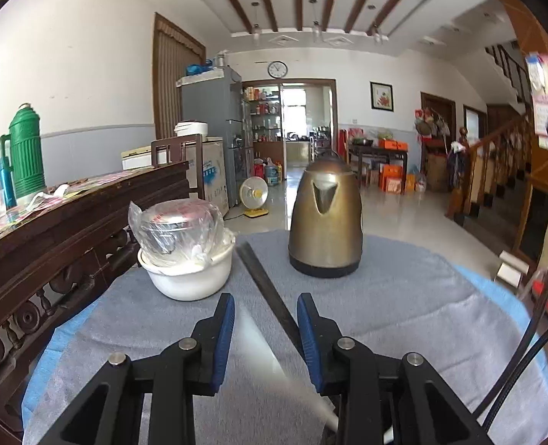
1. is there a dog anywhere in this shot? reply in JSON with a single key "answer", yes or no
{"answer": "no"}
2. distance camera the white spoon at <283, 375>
Approx. 0.236 meters
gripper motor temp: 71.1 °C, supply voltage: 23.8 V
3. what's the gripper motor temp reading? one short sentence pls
The gripper motor temperature is 71.1 °C.
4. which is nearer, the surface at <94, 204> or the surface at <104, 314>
The surface at <104, 314>
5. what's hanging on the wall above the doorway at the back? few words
a round wall clock
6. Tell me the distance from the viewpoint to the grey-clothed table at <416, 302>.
Approx. 0.338 meters
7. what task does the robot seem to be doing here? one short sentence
The gripper seems to be handling a white spoon-like utensil over a cloth-covered table.
